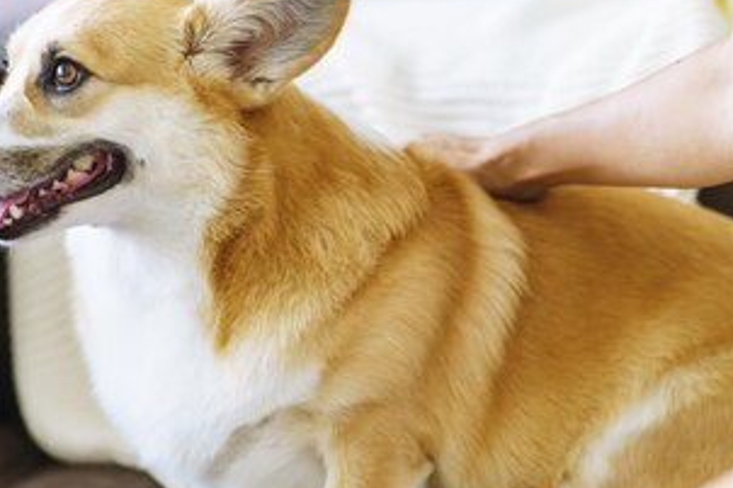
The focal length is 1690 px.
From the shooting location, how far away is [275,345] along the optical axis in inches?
53.1

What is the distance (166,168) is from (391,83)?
1.36ft

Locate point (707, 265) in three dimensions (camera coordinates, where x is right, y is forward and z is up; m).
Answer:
(0.30, 1.47, -0.02)

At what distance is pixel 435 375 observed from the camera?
1.40 m

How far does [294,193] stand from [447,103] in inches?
13.8

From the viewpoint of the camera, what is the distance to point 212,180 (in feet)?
4.42

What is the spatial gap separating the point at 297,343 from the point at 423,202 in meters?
0.17

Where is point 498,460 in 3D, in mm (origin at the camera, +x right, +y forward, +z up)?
(112, 1426, -183)

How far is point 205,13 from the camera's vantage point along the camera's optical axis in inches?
53.3

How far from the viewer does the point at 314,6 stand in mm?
1336

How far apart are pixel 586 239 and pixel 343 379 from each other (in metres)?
0.26

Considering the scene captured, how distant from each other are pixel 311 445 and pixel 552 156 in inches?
12.5

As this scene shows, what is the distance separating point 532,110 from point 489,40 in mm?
98

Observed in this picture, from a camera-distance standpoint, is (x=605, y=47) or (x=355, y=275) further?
(x=605, y=47)

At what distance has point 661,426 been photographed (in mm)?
1402

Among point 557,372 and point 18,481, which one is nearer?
point 557,372

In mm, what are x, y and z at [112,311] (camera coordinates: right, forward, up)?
(-217, 1450, -58)

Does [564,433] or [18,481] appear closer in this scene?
[564,433]

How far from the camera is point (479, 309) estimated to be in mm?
1411

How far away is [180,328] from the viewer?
1384mm

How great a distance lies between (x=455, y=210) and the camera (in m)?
1.44
